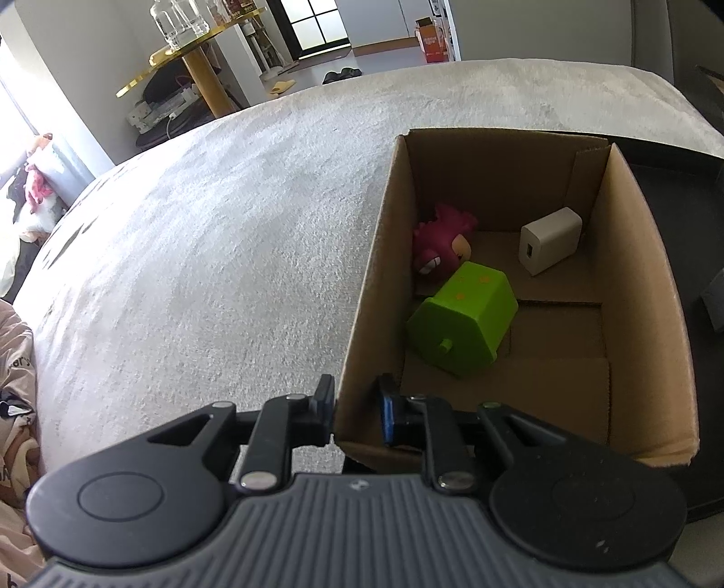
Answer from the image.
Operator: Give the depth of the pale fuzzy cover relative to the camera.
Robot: ~36.9 centimeters
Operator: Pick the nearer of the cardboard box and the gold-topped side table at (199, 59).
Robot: the cardboard box
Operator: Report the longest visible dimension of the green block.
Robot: ~6.6 centimeters
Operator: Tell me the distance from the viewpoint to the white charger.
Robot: ~19.0 centimeters
